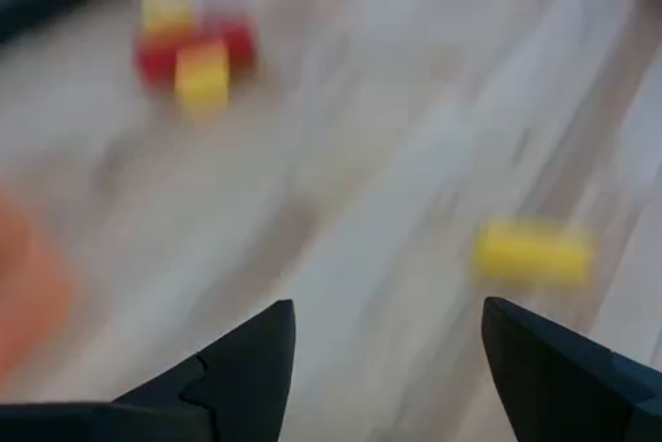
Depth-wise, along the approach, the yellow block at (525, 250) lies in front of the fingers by 16.0 cm.
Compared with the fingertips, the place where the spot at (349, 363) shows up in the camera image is lower.
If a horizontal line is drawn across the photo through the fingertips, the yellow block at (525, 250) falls above it.
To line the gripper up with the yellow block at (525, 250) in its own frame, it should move 10.2 cm right and 4.2 cm down.
